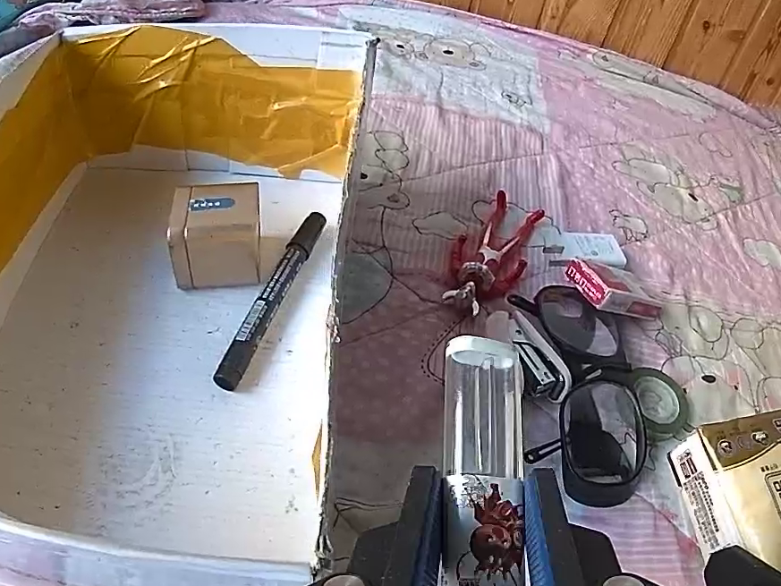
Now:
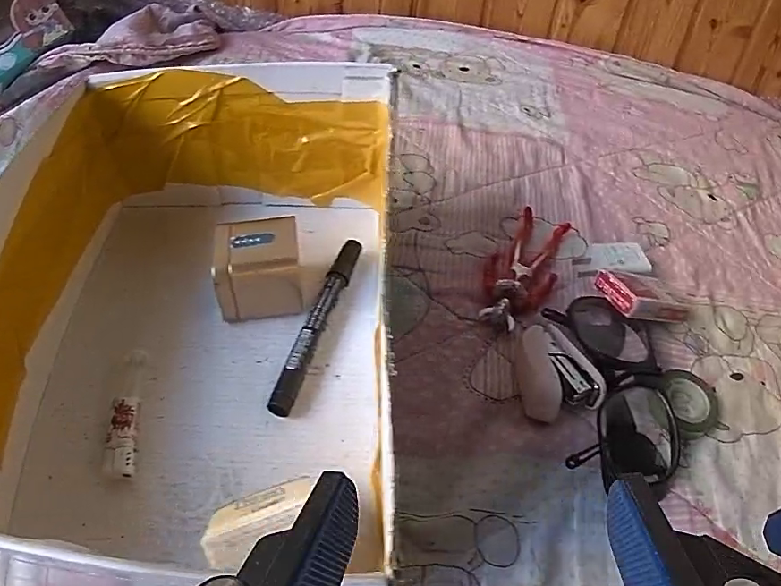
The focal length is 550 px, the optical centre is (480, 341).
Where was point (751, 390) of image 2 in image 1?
[723, 394]
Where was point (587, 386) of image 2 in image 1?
[551, 378]
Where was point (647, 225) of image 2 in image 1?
[624, 219]
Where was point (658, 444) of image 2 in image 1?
[624, 443]
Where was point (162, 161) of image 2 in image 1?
[131, 121]
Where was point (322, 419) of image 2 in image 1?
[269, 395]
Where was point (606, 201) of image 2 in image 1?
[584, 192]
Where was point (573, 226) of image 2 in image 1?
[547, 214]
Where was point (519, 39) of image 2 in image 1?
[507, 27]
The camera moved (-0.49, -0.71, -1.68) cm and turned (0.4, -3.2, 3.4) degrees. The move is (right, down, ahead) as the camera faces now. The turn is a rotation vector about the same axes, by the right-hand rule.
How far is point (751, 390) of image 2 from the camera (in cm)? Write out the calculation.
Same point in image 1: (723, 394)
Lens distortion: too large to triangulate
Estimated depth ≈ 35.9 cm
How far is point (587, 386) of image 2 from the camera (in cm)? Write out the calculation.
Same point in image 1: (551, 378)
Lens distortion: small
Corrected for the turn = (551, 378) rotated by (-0.4, 3.2, -3.4) degrees = (585, 377)
Shift in y = 377 − 386 = -9 px, too small to triangulate
Estimated depth ≈ 31.7 cm
